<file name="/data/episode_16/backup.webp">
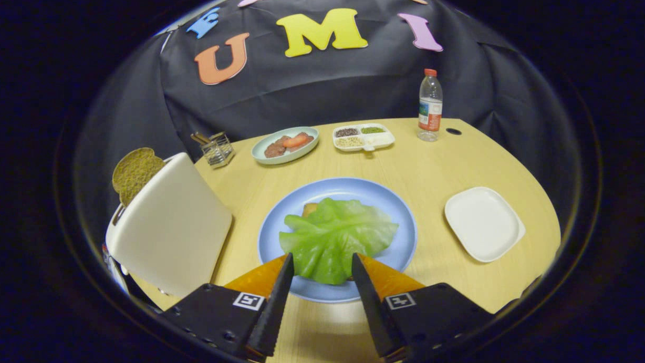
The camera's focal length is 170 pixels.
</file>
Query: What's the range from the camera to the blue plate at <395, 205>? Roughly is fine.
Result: 22 cm.
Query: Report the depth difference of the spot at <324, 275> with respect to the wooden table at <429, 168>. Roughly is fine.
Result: -16 cm.
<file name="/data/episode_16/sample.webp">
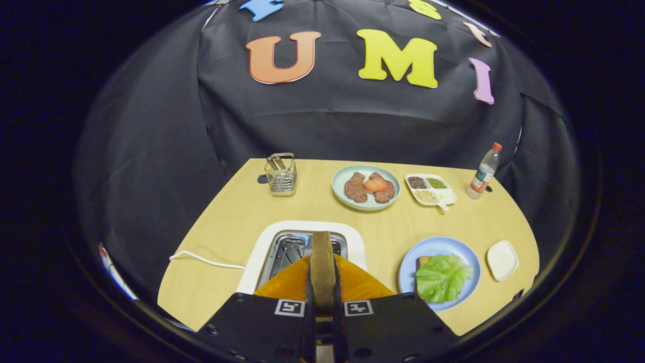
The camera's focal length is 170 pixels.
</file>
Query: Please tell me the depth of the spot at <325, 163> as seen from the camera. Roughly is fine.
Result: 66 cm.
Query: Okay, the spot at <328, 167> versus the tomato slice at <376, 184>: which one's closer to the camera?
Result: The tomato slice at <376, 184>.
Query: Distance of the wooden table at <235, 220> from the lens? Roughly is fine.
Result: 39 cm.
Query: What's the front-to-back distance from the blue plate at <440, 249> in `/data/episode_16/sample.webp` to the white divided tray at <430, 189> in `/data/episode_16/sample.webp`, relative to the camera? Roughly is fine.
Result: 18 cm.
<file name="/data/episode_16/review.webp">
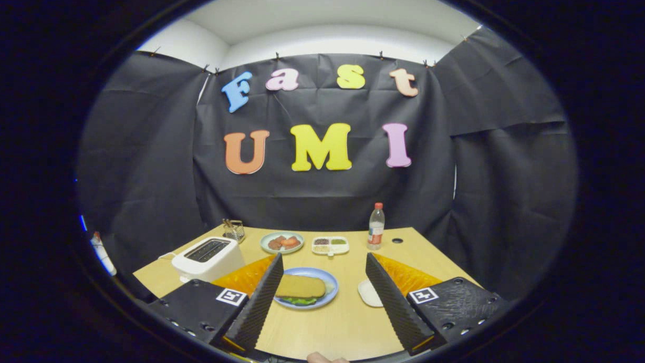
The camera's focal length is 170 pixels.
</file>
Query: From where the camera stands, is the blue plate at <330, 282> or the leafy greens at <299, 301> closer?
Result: The leafy greens.
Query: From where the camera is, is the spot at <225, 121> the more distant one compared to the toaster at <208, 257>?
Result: Yes.
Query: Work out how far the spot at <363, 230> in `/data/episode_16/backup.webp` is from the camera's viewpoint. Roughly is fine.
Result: 17 cm.
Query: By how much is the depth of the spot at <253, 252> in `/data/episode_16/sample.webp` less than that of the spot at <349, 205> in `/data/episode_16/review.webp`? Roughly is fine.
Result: 84 cm.
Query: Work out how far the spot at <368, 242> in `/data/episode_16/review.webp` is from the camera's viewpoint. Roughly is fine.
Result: 65 cm.
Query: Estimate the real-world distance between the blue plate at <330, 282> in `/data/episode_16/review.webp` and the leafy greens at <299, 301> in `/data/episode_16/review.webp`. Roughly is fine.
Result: 14 cm.
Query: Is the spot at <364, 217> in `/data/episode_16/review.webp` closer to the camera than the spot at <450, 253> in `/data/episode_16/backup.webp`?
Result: No.
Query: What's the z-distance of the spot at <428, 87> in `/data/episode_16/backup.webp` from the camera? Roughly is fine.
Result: 29 cm.
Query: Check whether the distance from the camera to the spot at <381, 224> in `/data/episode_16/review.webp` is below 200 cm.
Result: Yes.
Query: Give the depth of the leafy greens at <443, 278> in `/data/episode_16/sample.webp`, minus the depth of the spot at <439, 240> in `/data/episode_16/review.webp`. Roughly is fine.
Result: -69 cm.
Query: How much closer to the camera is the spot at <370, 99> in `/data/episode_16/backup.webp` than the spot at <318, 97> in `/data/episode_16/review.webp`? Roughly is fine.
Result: 31 cm.
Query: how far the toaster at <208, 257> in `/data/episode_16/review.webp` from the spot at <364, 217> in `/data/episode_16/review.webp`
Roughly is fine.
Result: 88 cm.
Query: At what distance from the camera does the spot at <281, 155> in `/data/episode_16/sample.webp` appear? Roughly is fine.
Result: 52 cm.
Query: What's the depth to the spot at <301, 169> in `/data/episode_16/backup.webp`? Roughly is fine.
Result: 39 cm.
